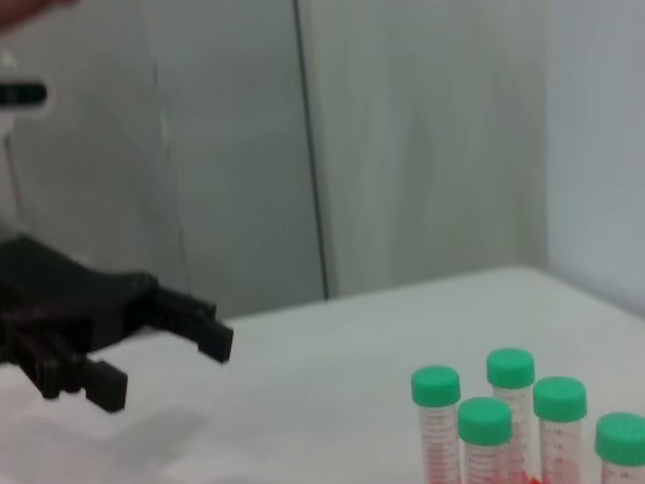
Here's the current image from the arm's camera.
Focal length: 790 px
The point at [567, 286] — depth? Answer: ~0.803 metres
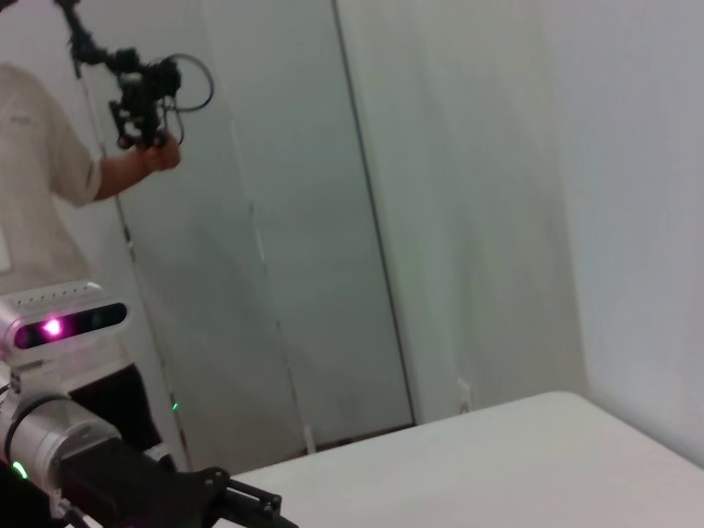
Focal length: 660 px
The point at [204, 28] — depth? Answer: ~1.657 metres
